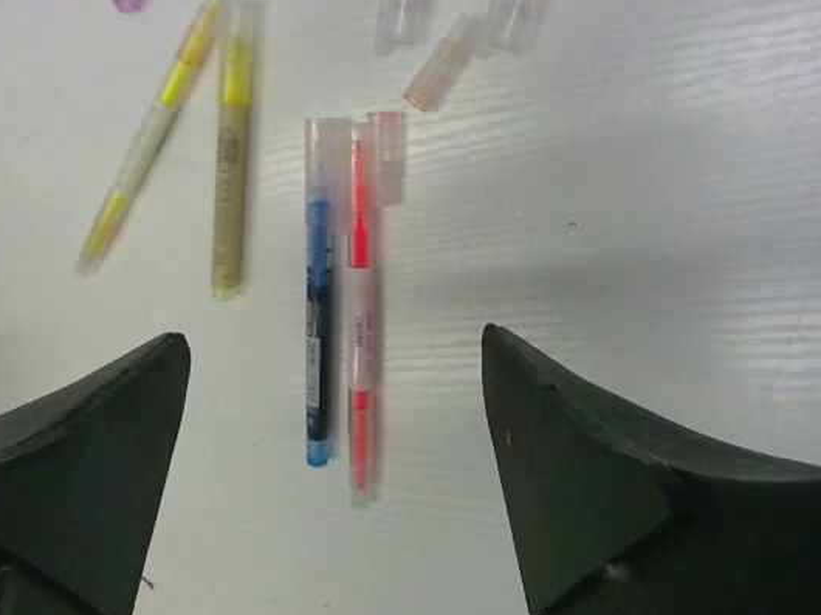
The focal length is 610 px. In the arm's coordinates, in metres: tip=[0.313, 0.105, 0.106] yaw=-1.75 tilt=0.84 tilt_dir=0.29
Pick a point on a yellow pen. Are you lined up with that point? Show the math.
Yellow pen: at (202, 34)
Going straight down, the gripper lands at: (442, 287)
Gap right in the image ≈ -0.097 m
Gap up in the image ≈ 0.096 m
Image right, in the arm's axes = (cos(yaw), sin(yaw)) = (cos(-1.75), sin(-1.75)) = (-0.178, -0.984)
Image up, in the arm's axes = (-sin(yaw), cos(yaw)) = (0.984, -0.178)
Move = gap right × image right + gap up × image up = -0.097 × (-0.178, -0.984) + 0.096 × (0.984, -0.178) = (0.112, 0.078) m
Target = tip + move = (0.313, 0.105) + (0.112, 0.078) = (0.425, 0.183) m
Distance to move = √(0.112² + 0.078²) = 0.136 m
Lined up (within 0.02 m)? 0.136 ≥ 0.02, so no
